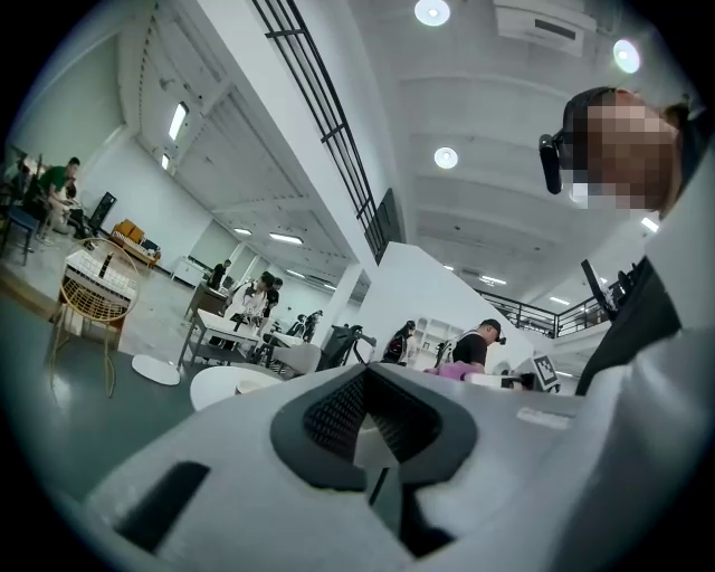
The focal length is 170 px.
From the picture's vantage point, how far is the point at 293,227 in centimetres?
362.2

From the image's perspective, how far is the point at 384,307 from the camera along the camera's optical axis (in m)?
3.78

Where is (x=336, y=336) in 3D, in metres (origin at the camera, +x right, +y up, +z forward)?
(-0.392, -0.795, 2.409)

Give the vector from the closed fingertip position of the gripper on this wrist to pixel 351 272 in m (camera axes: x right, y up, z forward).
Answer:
(-0.251, 0.275, 3.278)

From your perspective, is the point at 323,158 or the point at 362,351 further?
the point at 362,351

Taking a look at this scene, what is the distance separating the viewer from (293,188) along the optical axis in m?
2.35

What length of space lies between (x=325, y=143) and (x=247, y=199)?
2.45 meters

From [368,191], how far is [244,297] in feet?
9.43

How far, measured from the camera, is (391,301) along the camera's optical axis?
3.81 meters

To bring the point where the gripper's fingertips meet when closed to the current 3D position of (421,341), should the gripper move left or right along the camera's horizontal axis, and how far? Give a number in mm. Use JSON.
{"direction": "right", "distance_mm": 1152}

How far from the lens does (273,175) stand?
7.274ft

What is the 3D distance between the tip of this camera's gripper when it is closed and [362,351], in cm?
252.2

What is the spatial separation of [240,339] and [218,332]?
0.25m

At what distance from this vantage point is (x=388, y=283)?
402.2cm

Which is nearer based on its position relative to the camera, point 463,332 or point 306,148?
point 306,148

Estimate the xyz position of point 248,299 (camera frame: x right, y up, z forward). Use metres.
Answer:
(-1.464, -0.217, 1.912)

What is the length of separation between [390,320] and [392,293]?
0.64 m

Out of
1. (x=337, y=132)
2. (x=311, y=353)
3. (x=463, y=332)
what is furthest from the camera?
(x=463, y=332)

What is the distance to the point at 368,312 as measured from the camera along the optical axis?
3.83m

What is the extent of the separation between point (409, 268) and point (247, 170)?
3928 millimetres

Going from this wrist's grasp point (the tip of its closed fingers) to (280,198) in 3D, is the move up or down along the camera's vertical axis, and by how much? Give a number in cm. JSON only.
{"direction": "up", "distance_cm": 158.2}

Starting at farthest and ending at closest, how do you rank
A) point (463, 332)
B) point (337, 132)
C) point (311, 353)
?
1. point (463, 332)
2. point (337, 132)
3. point (311, 353)

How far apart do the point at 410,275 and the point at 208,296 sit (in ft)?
14.22

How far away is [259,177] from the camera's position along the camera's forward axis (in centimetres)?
233.4

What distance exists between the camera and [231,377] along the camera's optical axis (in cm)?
52.7

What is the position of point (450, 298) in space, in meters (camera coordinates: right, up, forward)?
(1.934, -0.352, 3.504)
